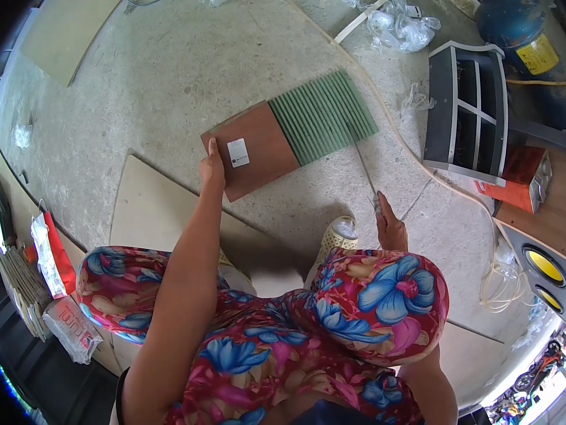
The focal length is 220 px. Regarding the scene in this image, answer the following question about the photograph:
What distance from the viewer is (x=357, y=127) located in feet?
1.49

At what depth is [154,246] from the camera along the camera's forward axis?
0.56m

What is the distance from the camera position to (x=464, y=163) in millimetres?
400

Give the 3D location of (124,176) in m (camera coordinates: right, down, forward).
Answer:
(-0.460, -0.104, 0.504)

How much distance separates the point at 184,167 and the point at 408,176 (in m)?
0.58

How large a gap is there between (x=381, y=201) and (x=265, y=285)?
36.8 centimetres

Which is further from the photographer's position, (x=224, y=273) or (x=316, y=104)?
(x=224, y=273)

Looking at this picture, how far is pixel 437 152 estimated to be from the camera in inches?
16.38

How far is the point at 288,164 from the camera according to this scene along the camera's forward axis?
0.47 m

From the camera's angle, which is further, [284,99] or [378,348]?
[284,99]

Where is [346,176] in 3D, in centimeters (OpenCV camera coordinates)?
(15.2, -8.7, 50.9)

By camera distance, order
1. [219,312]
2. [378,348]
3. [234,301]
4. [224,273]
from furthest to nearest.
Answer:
[224,273] → [234,301] → [219,312] → [378,348]

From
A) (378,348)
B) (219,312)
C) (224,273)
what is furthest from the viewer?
(224,273)

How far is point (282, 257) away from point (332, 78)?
1.532 ft

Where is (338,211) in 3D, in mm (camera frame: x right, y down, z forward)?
(139, -2, 533)

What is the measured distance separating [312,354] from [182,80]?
0.61 metres

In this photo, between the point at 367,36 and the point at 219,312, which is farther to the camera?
the point at 367,36

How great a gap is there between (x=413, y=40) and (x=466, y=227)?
585mm

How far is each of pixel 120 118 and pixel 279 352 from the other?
2.221 ft

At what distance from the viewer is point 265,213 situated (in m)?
0.54

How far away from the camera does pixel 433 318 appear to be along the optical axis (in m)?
0.14

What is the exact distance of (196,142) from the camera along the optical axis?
0.50 metres

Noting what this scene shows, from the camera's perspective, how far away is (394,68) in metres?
0.41
